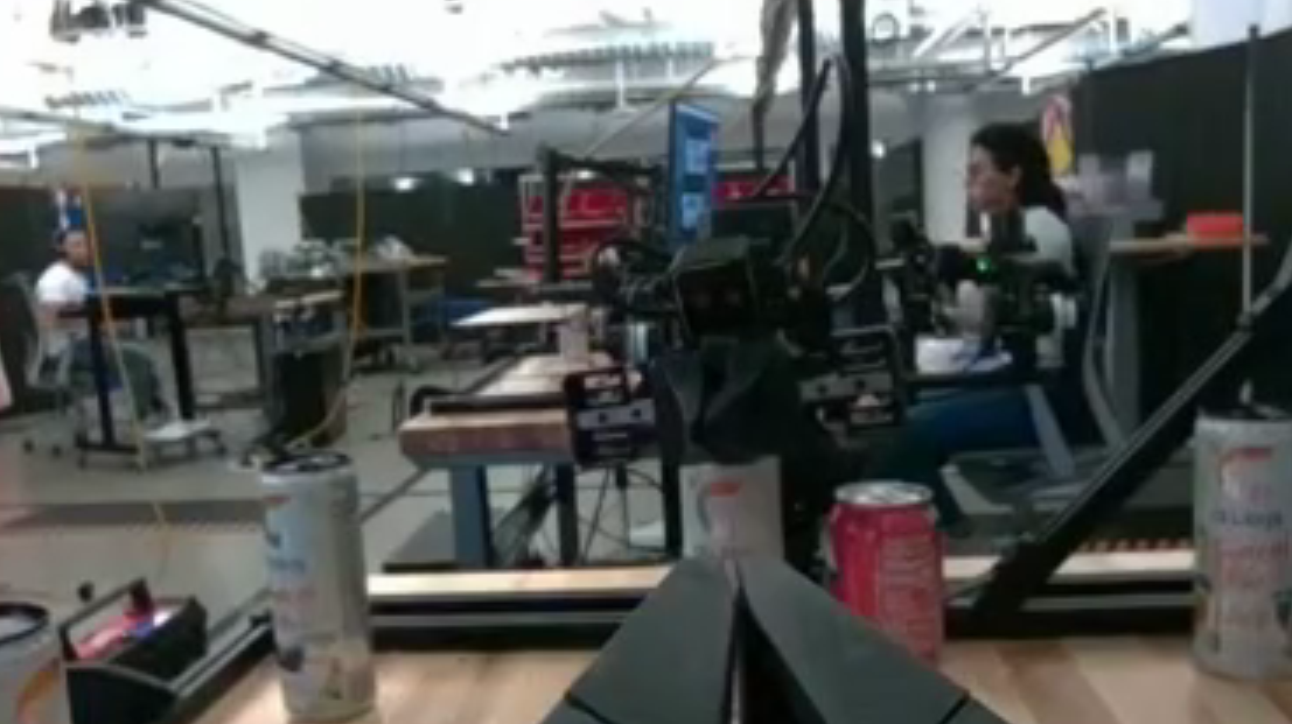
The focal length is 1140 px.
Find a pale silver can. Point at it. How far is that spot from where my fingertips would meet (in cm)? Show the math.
Where the fingertips would meet: at (739, 614), depth ≈ 11.0 cm
Pale silver can: at (1244, 438), depth ≈ 63.3 cm
Ahead = object depth − fingertip depth = 63.3 − 11.0 = 52.3 cm
Right of the fingertips ≈ 33.3 cm
Down from the fingertips ≈ -0.6 cm
Distance = √(ahead² + right² + down²) = √(52.3² + 33.3² + (-0.6)²) = 62.0 cm
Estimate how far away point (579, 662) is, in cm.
75.8
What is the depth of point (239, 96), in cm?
521.0
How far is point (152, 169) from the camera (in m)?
5.26
